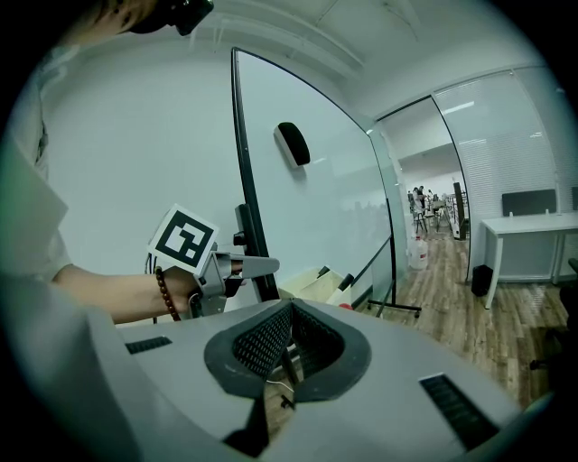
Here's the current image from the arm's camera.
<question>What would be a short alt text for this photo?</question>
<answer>Wrist-camera view of a bright office</answer>
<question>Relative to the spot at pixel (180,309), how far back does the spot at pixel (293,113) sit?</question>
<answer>8.2 inches</answer>
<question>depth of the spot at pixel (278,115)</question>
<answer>12.1 inches</answer>
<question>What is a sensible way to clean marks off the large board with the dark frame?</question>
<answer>Wipe gently with an eraser</answer>
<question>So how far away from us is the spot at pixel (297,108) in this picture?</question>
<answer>14.4 inches</answer>
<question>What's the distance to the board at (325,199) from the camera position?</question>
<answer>15.6 inches</answer>
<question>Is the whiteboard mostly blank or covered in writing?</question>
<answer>Mostly blank</answer>
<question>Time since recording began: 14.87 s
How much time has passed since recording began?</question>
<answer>14.87 seconds have passed since recording began.</answer>
